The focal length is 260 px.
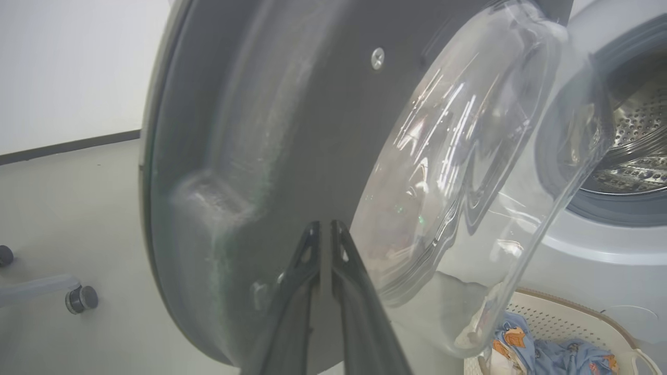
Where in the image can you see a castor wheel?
(82, 300)

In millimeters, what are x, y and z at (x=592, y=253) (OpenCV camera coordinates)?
(461, 131, 437)

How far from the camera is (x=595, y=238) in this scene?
1.401 ft

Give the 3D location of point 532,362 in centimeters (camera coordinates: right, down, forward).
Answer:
(37.0, 33.7, 45.3)

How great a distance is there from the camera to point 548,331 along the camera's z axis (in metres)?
0.49

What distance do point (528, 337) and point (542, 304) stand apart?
68mm

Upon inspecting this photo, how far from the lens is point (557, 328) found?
0.48 m

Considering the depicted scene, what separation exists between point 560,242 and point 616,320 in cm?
22.4

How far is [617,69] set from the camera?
0.934ft

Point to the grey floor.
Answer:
[63, 208]

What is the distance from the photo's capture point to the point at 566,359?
0.44 m

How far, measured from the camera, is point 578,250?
44.5cm

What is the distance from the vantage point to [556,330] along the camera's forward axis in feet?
1.58

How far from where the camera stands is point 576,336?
0.47 metres
